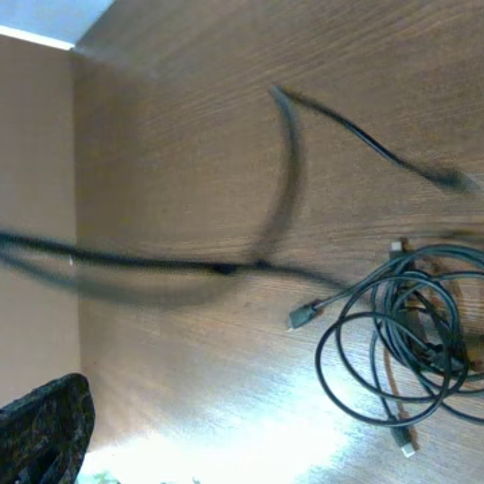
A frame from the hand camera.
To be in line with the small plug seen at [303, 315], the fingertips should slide 0.2 inches left.
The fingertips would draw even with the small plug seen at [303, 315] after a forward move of 9.9 inches.
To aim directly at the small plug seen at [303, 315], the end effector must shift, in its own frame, down.
